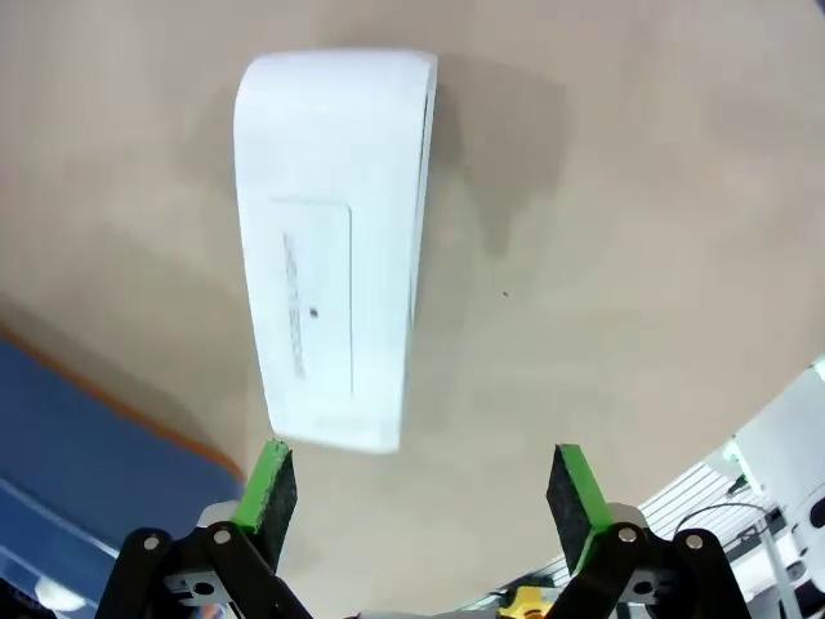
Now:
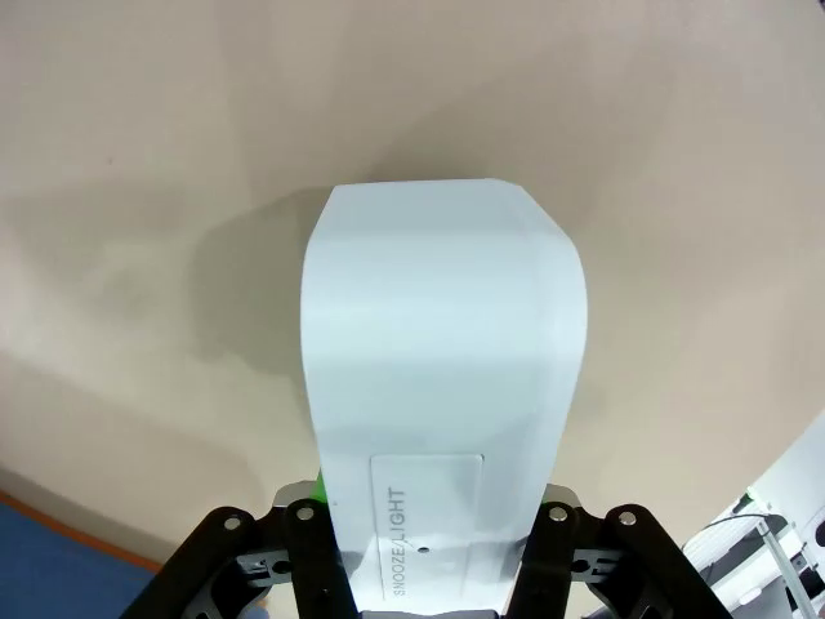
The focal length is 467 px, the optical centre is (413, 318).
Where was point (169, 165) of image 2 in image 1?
[202, 32]
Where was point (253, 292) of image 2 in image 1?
hidden
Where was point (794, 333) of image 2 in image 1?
[770, 260]
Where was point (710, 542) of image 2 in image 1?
hidden
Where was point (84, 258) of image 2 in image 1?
[127, 104]
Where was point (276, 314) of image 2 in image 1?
hidden
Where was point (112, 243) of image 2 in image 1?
[151, 91]
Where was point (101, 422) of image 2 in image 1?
[116, 256]
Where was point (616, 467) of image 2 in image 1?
[580, 368]
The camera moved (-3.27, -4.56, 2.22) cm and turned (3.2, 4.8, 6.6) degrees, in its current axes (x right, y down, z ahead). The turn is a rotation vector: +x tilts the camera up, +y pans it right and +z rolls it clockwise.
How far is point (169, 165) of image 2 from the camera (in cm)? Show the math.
Same point in image 1: (202, 32)
Lens distortion: too large to triangulate
Depth by eye ≈ 11.3 cm
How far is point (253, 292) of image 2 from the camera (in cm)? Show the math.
Same point in image 1: hidden, so can't triangulate
Depth by eye ≈ 13.8 cm
